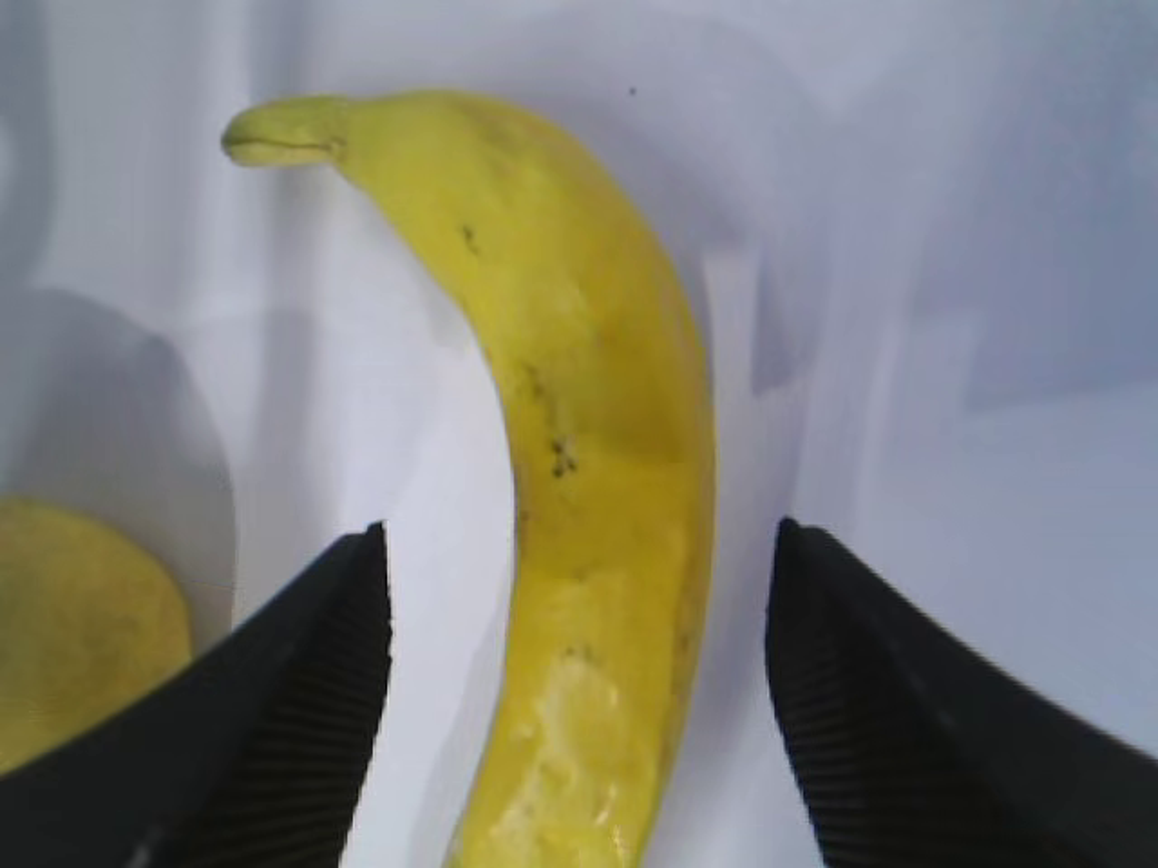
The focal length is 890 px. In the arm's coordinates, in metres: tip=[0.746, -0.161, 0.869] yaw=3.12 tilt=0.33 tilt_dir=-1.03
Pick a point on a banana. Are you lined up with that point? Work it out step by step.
Banana: at (588, 490)
Going straight down, the gripper lands at: (583, 567)
Offset right in the picture ~ 0.001 m
Offset up in the picture ~ 0.012 m
Picture right, in the arm's axes = (cos(yaw), sin(yaw)) = (cos(3.12), sin(3.12)) = (-1.000, 0.022)
Picture up, in the arm's axes = (-sin(yaw), cos(yaw)) = (-0.022, -1.000)
Move = offset right * picture right + offset up * picture up = 0.001 * (-1.000, 0.022) + 0.012 * (-0.022, -1.000) = (-0.001, -0.012) m
Target = tip + move = (0.746, -0.161) + (-0.001, -0.012) = (0.745, -0.173) m
Distance to move = sqrt((-0.001)**2 + (-0.012)**2) = 0.012 m
Lined up (within 0.02 m)? 0.012 < 0.02, so yes
